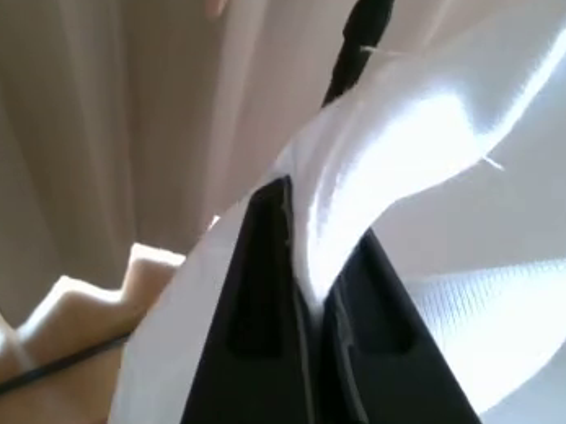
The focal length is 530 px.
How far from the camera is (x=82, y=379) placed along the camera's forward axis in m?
0.98

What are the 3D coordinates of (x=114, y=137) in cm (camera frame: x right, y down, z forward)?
(-23.6, -10.4, 73.4)

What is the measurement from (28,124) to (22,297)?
0.42 m

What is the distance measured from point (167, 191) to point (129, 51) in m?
0.33

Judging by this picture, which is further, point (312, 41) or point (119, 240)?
point (119, 240)

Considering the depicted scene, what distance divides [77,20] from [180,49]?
0.14 meters

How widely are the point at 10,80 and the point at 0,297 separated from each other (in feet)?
1.46

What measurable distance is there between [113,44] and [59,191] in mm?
272

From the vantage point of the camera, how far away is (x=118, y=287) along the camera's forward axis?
1.07m

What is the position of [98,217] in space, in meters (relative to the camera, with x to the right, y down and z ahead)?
(-0.296, 0.009, 0.838)

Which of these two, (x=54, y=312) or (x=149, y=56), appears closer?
(x=149, y=56)

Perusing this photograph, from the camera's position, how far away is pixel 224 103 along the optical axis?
0.78m

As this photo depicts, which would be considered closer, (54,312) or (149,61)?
(149,61)

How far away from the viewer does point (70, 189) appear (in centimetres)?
76.9

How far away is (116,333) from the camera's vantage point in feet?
3.43

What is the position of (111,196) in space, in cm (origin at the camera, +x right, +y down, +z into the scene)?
(-27.0, -2.5, 82.3)

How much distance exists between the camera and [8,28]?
20.63 inches

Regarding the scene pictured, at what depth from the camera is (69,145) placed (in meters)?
0.68

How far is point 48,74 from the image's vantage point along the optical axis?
1.893 feet

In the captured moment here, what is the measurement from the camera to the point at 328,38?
0.75 m

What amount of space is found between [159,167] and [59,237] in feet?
0.73
